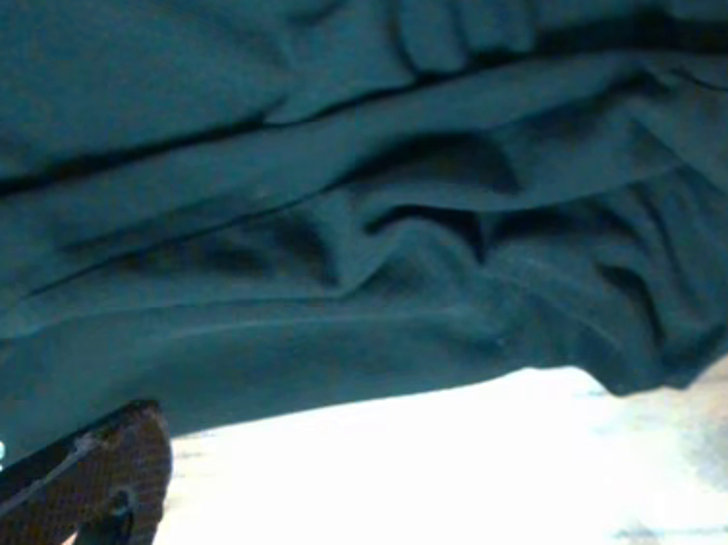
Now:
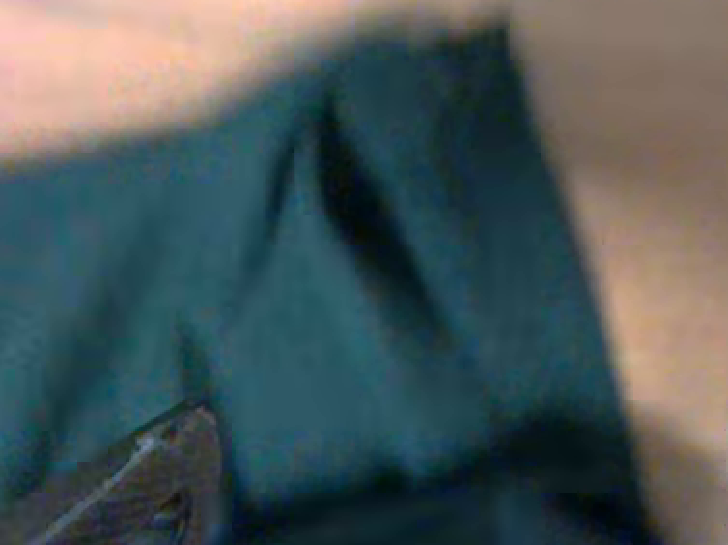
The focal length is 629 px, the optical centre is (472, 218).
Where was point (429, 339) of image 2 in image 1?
out of view
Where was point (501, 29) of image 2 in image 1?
out of view
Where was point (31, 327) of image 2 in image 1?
out of view
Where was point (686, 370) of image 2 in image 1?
out of view
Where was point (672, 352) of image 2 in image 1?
out of view
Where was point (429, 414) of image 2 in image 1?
out of view
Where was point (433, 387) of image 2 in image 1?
out of view
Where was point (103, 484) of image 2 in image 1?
on the gripper
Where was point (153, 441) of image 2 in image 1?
on the gripper
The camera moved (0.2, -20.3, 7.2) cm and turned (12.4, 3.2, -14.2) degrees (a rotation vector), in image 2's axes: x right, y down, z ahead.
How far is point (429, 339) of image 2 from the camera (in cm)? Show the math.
In image 1: out of view, so can't triangulate
Estimated depth ≈ 17.7 cm
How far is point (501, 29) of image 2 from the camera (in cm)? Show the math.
In image 1: out of view, so can't triangulate
Estimated depth ≈ 17.9 cm
